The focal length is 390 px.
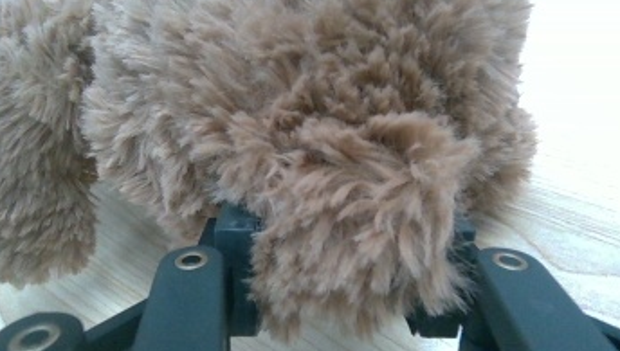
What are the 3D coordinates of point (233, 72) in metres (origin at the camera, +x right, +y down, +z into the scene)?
(-0.015, -0.020, 0.076)

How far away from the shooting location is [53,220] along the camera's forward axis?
13.4cm

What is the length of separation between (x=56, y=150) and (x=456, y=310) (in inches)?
4.91

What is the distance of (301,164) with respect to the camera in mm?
72

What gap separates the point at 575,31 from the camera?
207 millimetres

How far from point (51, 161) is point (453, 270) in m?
0.124

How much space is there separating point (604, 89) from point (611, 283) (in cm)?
9.5

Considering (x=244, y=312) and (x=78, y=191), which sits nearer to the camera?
(x=244, y=312)

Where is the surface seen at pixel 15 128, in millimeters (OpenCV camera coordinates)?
(-87, -14, 111)

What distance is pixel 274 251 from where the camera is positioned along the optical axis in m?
0.072

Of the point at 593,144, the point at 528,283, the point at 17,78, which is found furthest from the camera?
the point at 593,144

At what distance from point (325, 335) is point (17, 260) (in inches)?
4.31

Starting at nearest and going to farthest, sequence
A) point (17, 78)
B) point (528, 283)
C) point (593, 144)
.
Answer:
point (528, 283) → point (17, 78) → point (593, 144)

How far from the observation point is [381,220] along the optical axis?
2.69 inches

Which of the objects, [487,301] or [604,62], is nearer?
[487,301]

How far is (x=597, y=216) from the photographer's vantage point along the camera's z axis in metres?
0.140

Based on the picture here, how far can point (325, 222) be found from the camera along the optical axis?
7.0cm

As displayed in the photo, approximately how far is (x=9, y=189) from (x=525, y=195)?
178 millimetres

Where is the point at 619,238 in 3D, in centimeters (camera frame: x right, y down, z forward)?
(10.2, 2.1, 13.3)

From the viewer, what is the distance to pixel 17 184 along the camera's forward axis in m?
0.119

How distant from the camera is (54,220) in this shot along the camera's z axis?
0.135 meters

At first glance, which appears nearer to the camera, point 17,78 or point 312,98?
point 312,98

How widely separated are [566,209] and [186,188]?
0.134 metres
